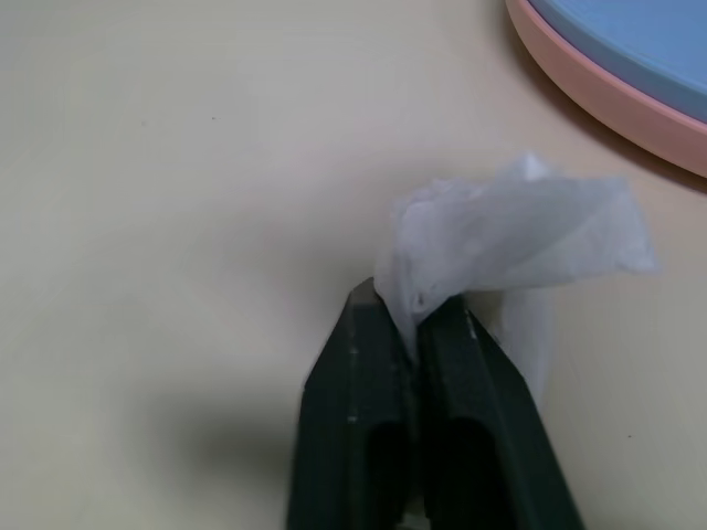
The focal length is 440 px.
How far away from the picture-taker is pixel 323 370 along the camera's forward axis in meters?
0.06

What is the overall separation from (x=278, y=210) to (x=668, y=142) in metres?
0.12

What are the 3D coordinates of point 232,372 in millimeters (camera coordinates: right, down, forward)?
(-27, 26, 103)

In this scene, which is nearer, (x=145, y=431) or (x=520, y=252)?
(x=520, y=252)

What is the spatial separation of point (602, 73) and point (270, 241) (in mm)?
116

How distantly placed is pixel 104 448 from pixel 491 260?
89mm

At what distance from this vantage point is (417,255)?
71 millimetres

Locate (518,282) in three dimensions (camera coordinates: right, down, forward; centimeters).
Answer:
(2.7, 0.3, 6.9)

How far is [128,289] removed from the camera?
4.51 inches

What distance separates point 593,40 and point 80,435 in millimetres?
180

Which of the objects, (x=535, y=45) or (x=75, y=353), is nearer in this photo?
(x=75, y=353)

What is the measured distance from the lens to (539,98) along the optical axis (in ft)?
0.51

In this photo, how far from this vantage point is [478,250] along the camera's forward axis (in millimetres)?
68

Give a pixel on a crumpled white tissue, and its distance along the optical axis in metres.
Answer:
(509,237), 0.068 metres

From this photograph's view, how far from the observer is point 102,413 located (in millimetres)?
97

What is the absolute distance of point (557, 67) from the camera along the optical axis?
0.15 m

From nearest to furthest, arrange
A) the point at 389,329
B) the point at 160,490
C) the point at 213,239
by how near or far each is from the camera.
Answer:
the point at 389,329 → the point at 160,490 → the point at 213,239

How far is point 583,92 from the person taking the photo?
145mm
